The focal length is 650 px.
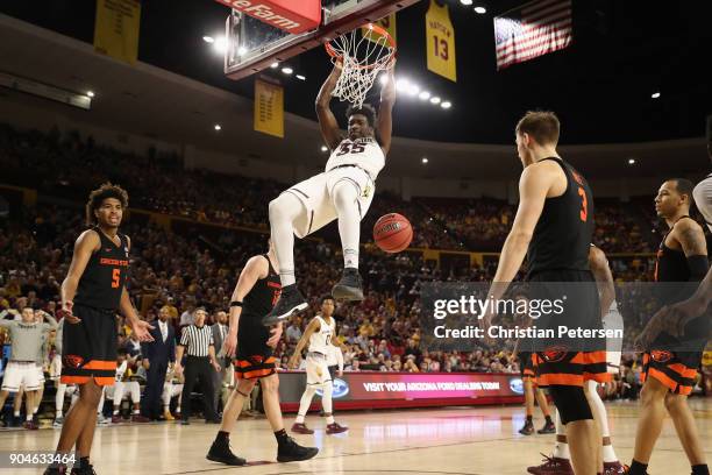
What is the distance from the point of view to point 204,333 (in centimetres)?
1140

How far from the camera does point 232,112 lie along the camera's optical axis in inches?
927

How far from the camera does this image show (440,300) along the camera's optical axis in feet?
81.2

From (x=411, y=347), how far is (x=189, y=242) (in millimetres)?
9052

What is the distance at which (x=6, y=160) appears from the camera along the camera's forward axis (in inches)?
797

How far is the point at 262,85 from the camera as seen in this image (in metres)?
17.1

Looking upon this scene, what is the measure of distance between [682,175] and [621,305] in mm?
11254

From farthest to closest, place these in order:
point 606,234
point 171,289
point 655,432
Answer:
1. point 606,234
2. point 171,289
3. point 655,432

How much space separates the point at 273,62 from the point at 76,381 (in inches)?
156

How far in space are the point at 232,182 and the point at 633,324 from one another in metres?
16.9

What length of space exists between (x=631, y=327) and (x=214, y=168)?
18.0 meters

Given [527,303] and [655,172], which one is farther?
[655,172]

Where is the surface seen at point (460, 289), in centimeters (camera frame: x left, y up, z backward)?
(-415, -206, -2598)

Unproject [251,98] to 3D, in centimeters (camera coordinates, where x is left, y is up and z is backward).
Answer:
(360, 481, -2256)

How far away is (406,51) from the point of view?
765 inches

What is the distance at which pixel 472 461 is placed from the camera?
20.2ft

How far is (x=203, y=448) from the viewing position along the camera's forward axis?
7324mm

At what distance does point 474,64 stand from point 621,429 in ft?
45.7

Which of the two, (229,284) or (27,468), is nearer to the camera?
(27,468)

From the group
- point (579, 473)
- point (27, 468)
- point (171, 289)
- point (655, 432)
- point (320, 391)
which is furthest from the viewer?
point (171, 289)

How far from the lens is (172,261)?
1994 centimetres

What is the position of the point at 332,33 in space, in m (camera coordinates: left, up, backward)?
(0.23, 1.98, -6.33)

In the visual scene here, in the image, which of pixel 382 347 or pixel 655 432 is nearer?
pixel 655 432
